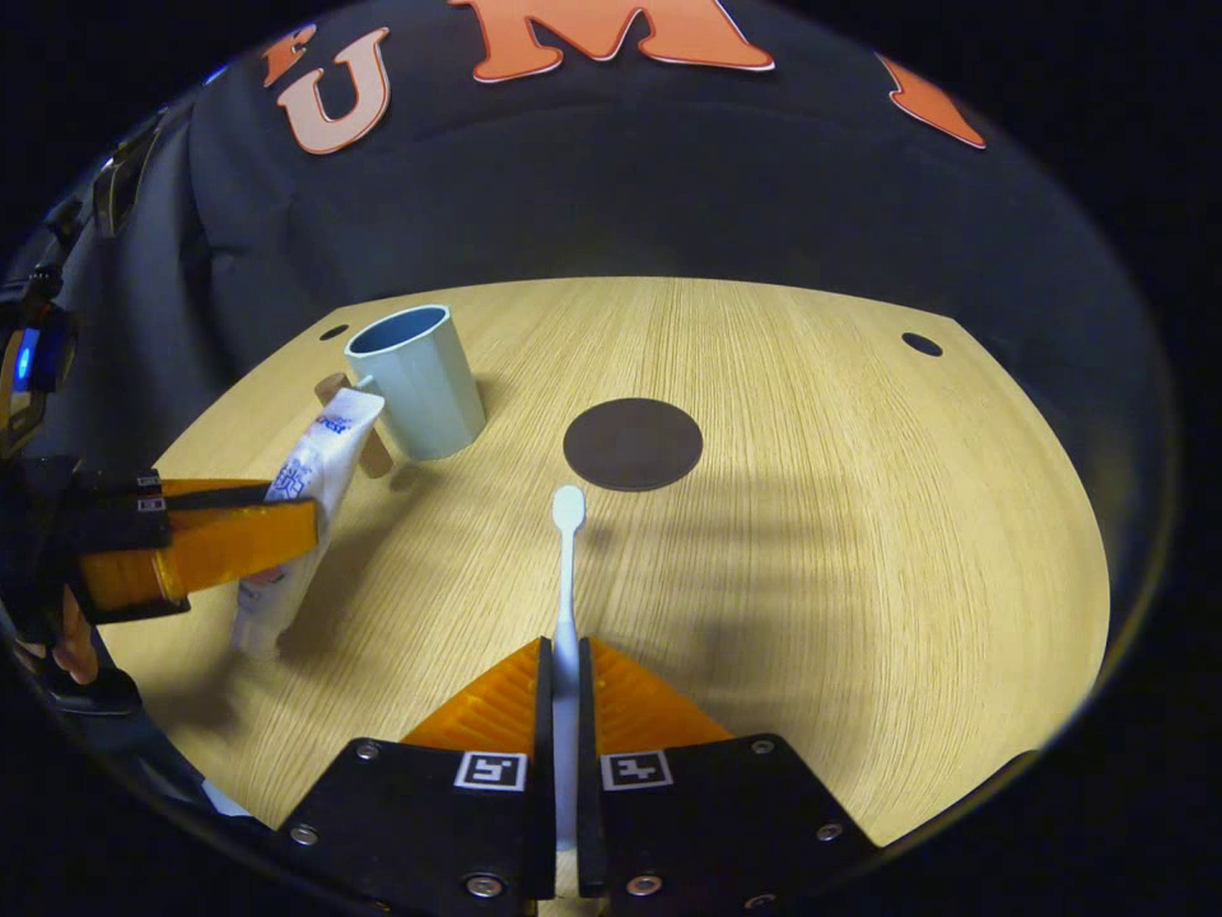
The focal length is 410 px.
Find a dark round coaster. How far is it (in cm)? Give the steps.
Pixel: (632, 437)
Edges: (564, 445), (702, 445)
Apparent size = 702 - 564 = 138 px
True size ≈ 8.7 cm
Depth = focal length * true size / apparent size = 410 * 8.7 / 138 = 25.8 cm
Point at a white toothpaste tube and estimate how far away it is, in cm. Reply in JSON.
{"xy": [315, 475], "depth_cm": 16.0}
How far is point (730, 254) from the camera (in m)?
0.432
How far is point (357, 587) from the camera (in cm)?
20.4
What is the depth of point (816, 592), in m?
0.159
